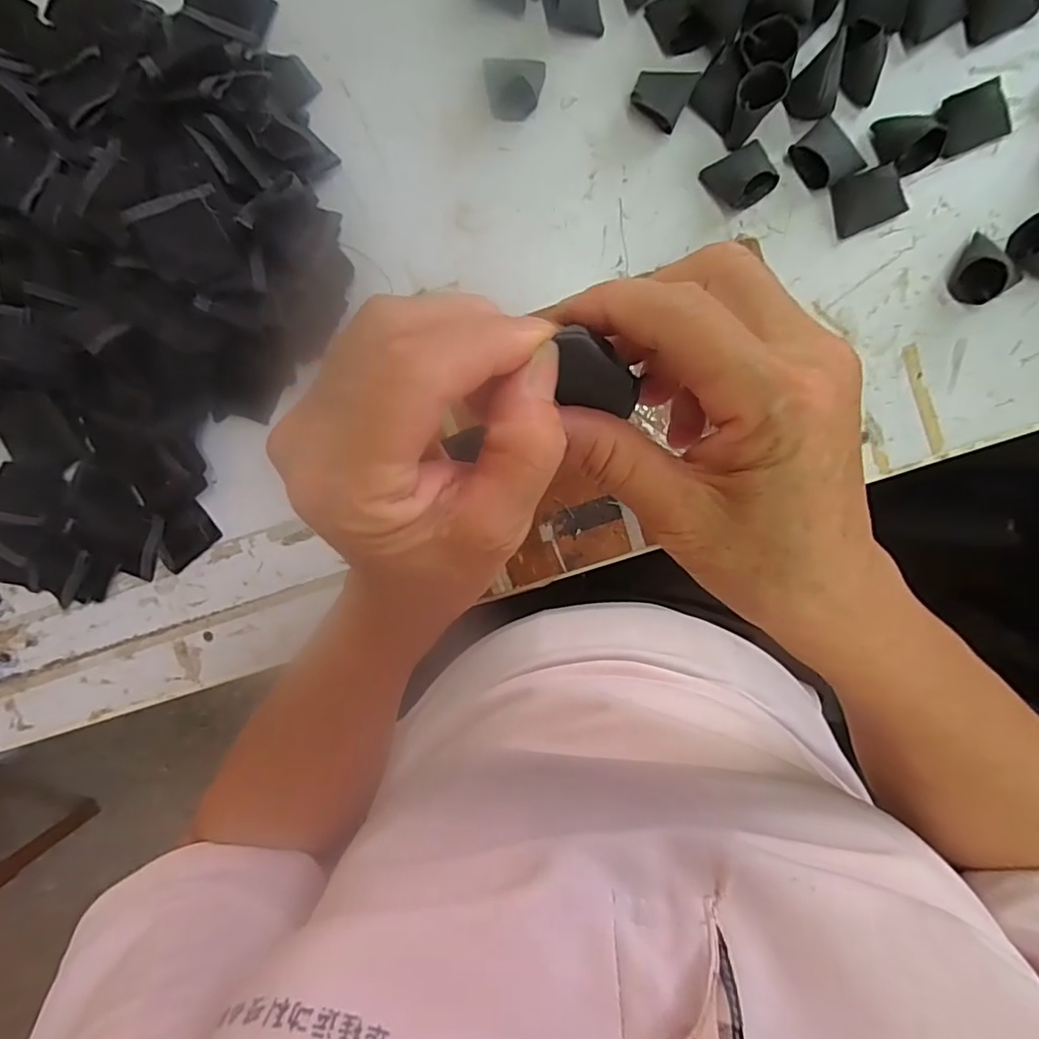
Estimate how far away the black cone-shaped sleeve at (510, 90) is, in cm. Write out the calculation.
Opposite edges: (514, 58), (514, 122)
True size ≈ 4.3 cm
Size in the image = 122 − 58 = 64 px
Focal length ≈ 560 px
Distance from the camera = focal length × true size / size in the image = 560 × 4.3 / 64 = 37.6 cm
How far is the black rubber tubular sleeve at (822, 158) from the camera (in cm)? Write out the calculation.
Opposite edges: (820, 119), (856, 173)
True size ≈ 4.2 cm
Size in the image = √((856 − 820)² + (173 − 119)²) = 65 px
Distance from the camera = focal length × true size / size in the image = 560 × 4.2 / 65 = 36.2 cm
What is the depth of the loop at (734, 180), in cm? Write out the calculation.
Opposite edges: (707, 192), (767, 156)
True size ≈ 4.6 cm
Size in the image = √((767 − 707)² + (192 − 156)²) = 70 px
Distance from the camera = focal length × true size / size in the image = 560 × 4.6 / 70 = 36.8 cm
